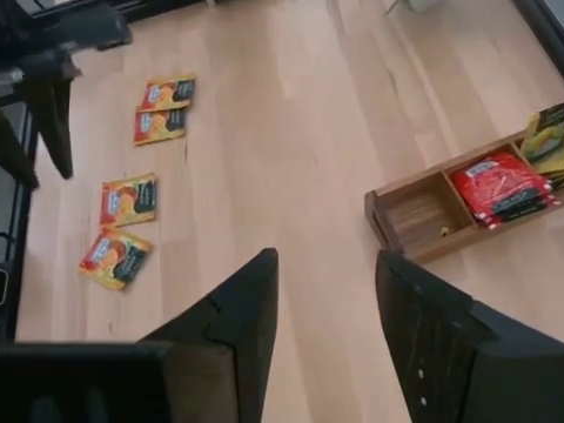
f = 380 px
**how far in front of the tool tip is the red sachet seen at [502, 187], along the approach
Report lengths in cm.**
Around 24.6 cm to go.

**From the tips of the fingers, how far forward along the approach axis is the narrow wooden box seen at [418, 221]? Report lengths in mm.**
About 284 mm along the axis.

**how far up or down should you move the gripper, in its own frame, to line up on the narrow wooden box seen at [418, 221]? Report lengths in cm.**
The TCP, moving up or down in gripper coordinates to center on the narrow wooden box seen at [418, 221], needs to go 10.1 cm down.

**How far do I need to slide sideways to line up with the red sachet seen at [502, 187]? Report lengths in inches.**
Roughly 7.2 in to the right.

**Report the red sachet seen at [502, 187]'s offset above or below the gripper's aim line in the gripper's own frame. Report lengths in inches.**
The up/down move of the end effector in its own frame that lines it up with the red sachet seen at [502, 187] is 2.0 in down.

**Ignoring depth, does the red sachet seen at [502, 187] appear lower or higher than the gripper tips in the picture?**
In the picture, the red sachet seen at [502, 187] appears higher than the gripper tips.

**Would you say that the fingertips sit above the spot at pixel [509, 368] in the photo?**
Yes.

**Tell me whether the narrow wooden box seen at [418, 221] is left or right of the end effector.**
For the narrow wooden box seen at [418, 221], it's right.

